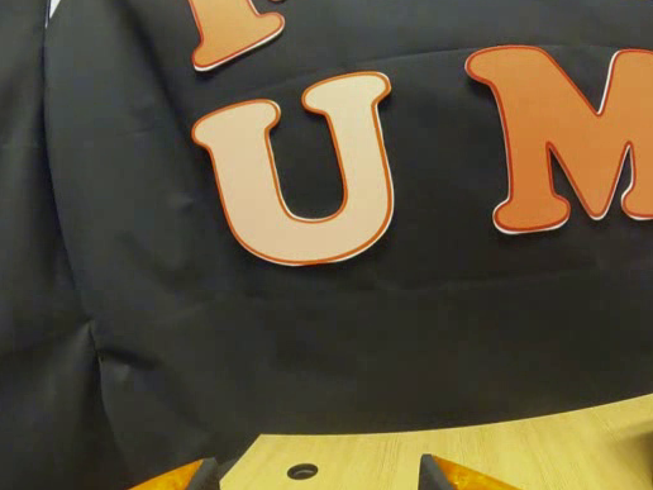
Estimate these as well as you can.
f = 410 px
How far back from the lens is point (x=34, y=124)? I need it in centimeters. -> 55.5 centimeters
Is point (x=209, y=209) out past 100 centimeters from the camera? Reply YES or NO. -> NO
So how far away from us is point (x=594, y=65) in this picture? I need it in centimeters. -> 48.1 centimeters
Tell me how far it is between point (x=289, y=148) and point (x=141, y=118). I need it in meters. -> 0.292 meters
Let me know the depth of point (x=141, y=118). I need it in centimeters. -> 65.1 centimeters
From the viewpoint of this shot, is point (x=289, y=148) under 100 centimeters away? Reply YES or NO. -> YES
